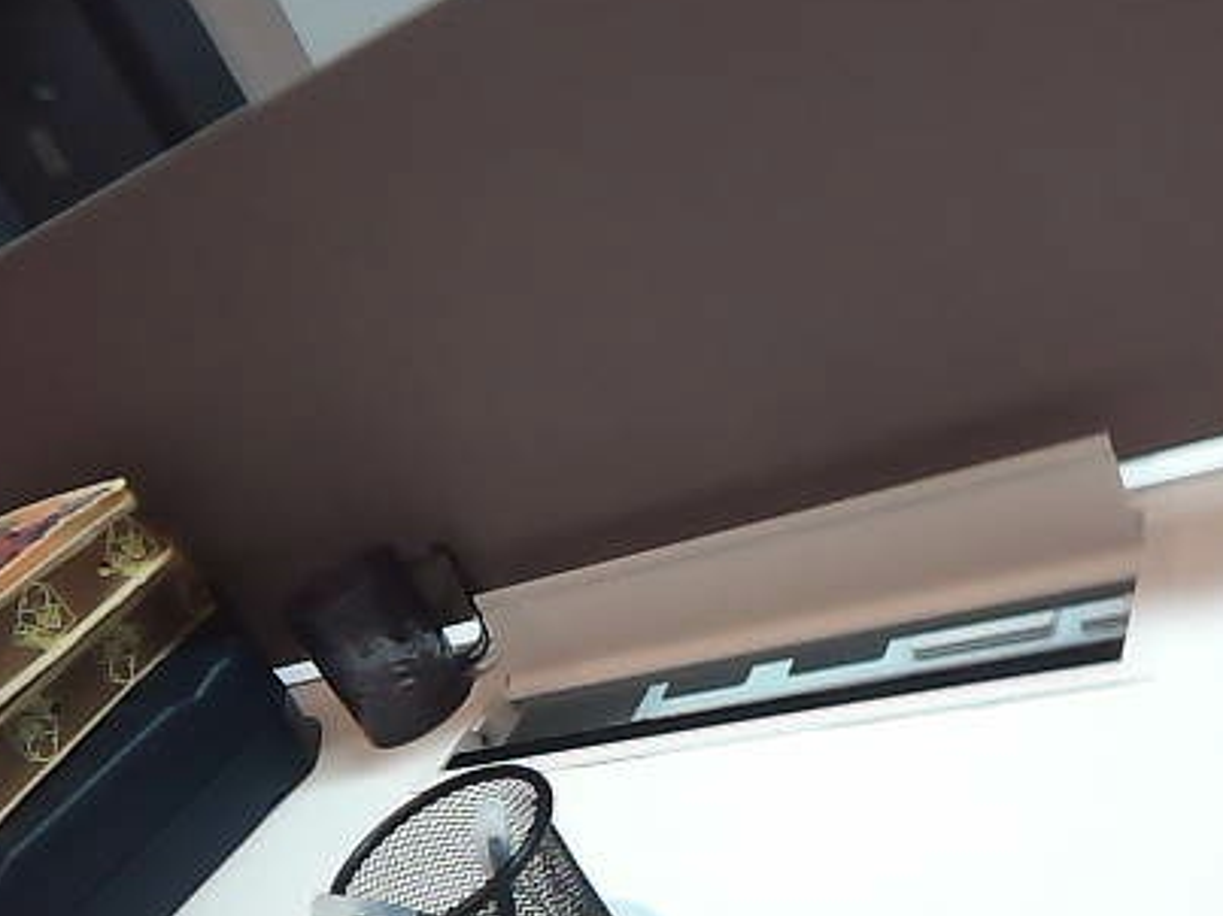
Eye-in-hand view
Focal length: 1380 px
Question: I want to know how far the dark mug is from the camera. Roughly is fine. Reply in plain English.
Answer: Roughly 80 cm from the viewpoint.

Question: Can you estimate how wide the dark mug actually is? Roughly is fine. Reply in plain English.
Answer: The dark mug: about 10 cm.

